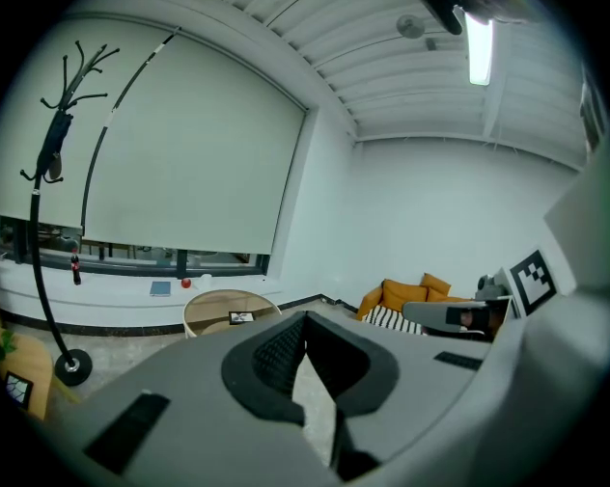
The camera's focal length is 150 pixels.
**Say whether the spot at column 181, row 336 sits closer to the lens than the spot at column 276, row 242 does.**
Yes.

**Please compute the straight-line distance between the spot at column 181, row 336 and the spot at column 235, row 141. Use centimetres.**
171 centimetres.

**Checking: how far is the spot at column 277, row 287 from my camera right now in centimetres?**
157 centimetres.

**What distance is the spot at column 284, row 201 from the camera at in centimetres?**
161 centimetres.

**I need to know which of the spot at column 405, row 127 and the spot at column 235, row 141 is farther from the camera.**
The spot at column 405, row 127.

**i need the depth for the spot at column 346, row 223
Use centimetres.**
221 centimetres.

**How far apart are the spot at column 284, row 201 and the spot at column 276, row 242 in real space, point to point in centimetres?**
48 centimetres.

